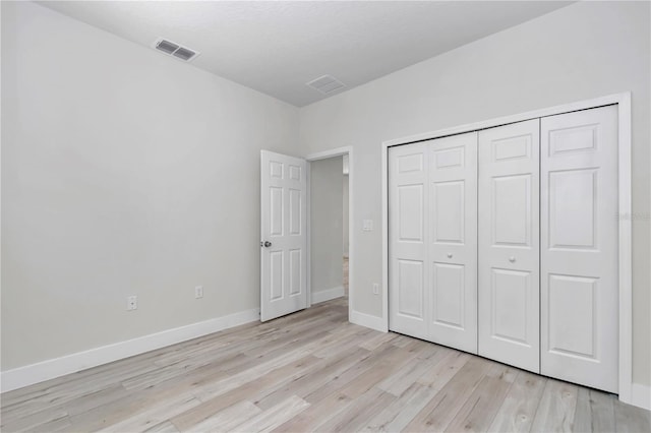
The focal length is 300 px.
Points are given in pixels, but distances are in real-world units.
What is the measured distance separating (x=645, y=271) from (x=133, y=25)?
13.9 feet

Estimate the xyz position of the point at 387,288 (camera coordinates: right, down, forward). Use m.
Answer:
(0.68, 0.79, 3.36)

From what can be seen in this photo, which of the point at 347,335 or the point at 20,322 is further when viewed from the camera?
the point at 347,335

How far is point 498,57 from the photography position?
263 cm

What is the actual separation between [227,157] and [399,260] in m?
2.27

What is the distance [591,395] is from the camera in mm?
2094

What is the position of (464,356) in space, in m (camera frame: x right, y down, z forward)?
(1.25, 1.26, 2.73)

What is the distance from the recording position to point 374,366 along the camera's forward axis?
255 centimetres

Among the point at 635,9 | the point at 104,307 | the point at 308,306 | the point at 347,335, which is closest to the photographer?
the point at 635,9

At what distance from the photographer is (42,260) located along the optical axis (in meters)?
2.31

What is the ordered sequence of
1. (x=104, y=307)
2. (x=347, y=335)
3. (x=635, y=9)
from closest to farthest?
(x=635, y=9), (x=104, y=307), (x=347, y=335)

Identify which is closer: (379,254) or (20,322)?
(20,322)

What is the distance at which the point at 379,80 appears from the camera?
345cm

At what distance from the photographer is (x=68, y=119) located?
245 cm

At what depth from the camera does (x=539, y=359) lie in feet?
7.80

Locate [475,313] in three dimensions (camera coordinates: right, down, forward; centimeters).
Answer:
(136, 88, 274)

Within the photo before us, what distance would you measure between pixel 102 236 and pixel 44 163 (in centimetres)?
69

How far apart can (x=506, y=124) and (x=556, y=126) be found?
360 mm

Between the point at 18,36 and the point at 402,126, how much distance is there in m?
3.26

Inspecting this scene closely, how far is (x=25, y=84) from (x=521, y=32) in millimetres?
3894

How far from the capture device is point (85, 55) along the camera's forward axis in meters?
2.54

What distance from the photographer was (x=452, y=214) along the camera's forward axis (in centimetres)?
290

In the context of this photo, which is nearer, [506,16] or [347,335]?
[506,16]
